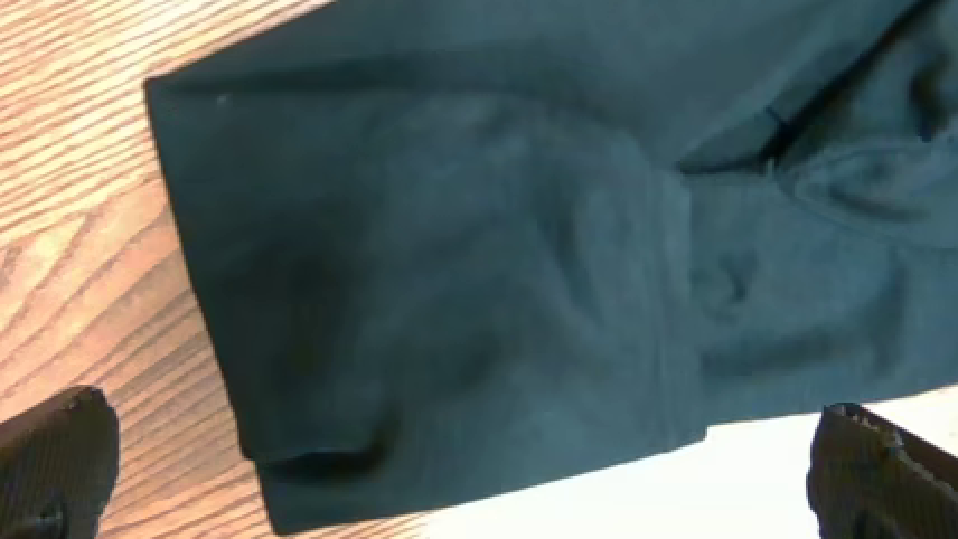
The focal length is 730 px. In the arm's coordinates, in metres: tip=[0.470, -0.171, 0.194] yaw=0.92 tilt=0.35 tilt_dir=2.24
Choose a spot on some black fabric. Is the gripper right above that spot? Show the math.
Black fabric: at (706, 162)
Where the gripper would land: (421, 200)
Offset right in the picture ≈ 0.116 m
Offset up in the picture ≈ 0.016 m
Picture right, in the arm's axes = (cos(yaw), sin(yaw)) = (cos(0.92), sin(0.92)) = (0.606, 0.796)
Picture up, in the arm's axes = (-sin(yaw), cos(yaw)) = (-0.796, 0.606)
Move = offset right × picture right + offset up × picture up = 0.116 × (0.606, 0.796) + 0.016 × (-0.796, 0.606) = (0.058, 0.102) m
New position = tip + move = (0.470, -0.171) + (0.058, 0.102) = (0.528, -0.069) m
Distance to move = √(0.058² + 0.102²) = 0.117 m
Lined up (within 0.02 m)? 0.117 ≥ 0.02, so no
